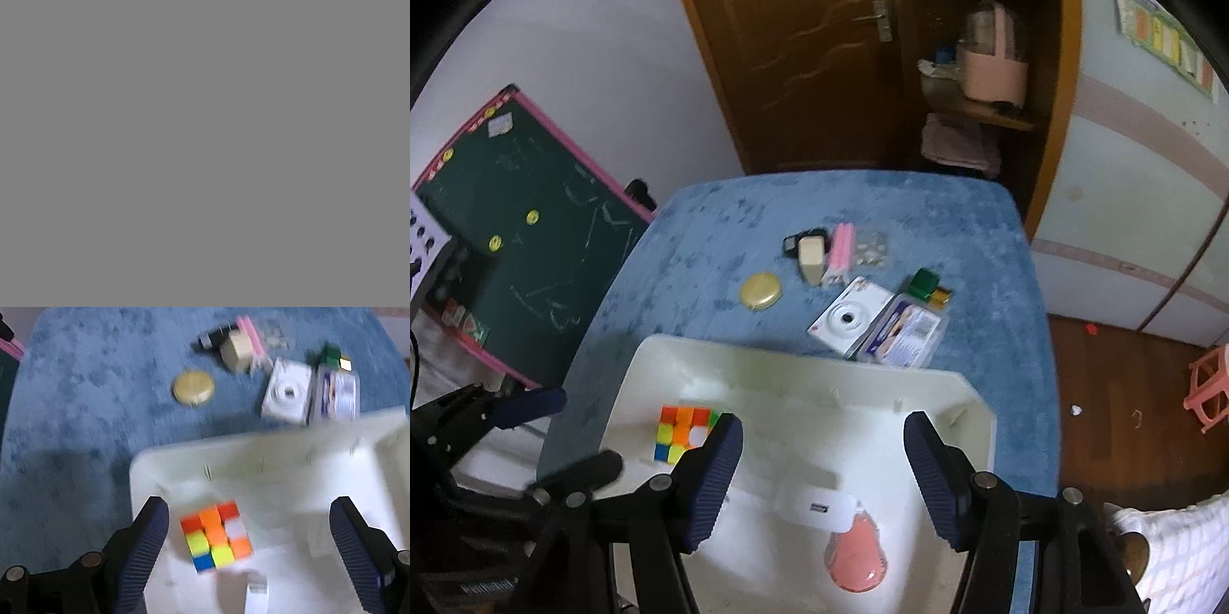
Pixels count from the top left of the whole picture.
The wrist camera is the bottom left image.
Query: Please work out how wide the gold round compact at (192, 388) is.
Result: Around 0.056 m across.
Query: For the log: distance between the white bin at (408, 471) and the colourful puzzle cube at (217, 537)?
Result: It's about 0.236 m.
